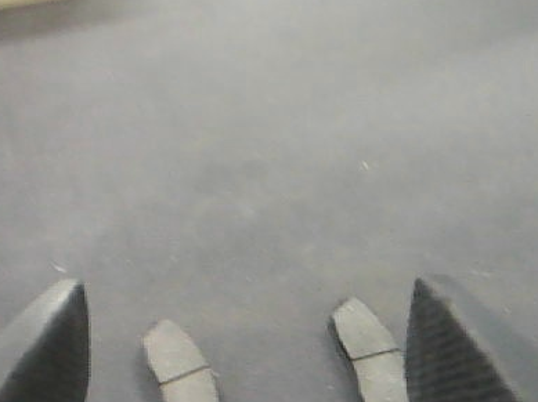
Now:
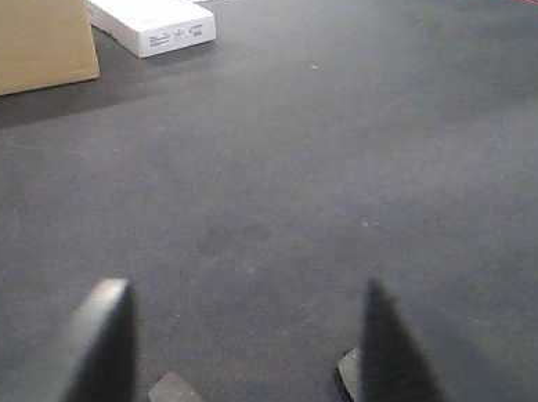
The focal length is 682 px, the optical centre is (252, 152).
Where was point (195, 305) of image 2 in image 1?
[191, 248]
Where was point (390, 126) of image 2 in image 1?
[395, 56]
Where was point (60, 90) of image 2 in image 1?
[51, 6]
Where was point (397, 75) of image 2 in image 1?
out of view
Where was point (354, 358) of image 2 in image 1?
[351, 309]
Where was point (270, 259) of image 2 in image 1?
[268, 200]
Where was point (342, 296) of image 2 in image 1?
[340, 241]
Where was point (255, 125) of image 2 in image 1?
[255, 51]
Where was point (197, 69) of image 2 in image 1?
out of view
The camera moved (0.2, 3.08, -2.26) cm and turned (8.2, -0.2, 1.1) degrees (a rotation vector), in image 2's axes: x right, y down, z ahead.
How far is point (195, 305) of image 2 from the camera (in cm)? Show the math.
In image 1: (191, 248)
Lens distortion: small
With the camera's turn undone = (191, 248) rotated by (-8.2, 0.2, -1.1) degrees = (194, 351)
Parallax in y = 351 − 305 = 46 px
Pixels from centre = 351 − 152 = 199 px
Depth = (focal length × move down − pixels from centre × move ahead) ÷ parallax = (682 × 3.08 − 199 × (-2.26)) ÷ 46 = (2100.56 − (-449.74)) ÷ 46 = 2550.3 ÷ 46 = 55.4 cm
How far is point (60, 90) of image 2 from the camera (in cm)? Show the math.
In image 1: (51, 6)
Lens distortion: small
With the camera's turn undone = (51, 6) rotated by (-8.2, 0.2, -1.1) degrees = (56, 110)
Parallax in y = 110 − 90 = 20 px
Pixels from centre = 110 − 152 = -42 px
Depth = (focal length × move down − pixels from centre × move ahead) ÷ parallax = (682 × 3.08 − (-42) × (-2.26)) ÷ 20 = (2100.56 − 94.92) ÷ 20 = 2005.64 ÷ 20 = 100.3 cm
